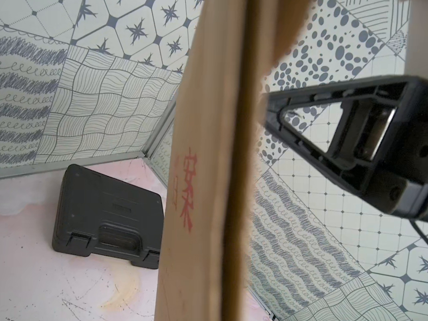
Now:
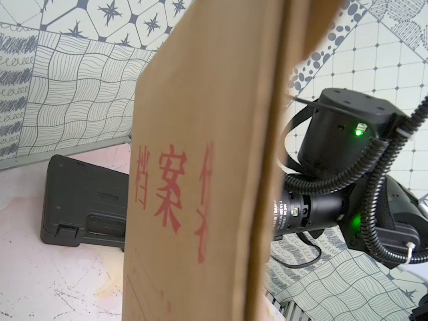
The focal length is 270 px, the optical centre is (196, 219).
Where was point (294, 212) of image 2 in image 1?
moved
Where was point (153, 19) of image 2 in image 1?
[176, 41]
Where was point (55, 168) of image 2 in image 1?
[71, 177]
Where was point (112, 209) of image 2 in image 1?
[124, 221]
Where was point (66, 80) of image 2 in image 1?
[89, 93]
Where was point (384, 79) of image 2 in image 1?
hidden
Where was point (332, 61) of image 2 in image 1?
hidden
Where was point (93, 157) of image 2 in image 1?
[108, 169]
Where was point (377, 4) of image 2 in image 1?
[395, 38]
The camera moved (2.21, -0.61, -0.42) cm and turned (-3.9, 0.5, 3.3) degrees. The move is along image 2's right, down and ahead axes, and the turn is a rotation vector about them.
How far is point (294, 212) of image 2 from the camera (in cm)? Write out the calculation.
In image 1: it moved, so can't triangulate
Depth ≈ 24.3 cm
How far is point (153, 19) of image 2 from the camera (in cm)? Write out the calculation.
In image 1: (176, 41)
Lens distortion: small, but non-square pixels can throw off triangulation
Depth ≈ 63.7 cm
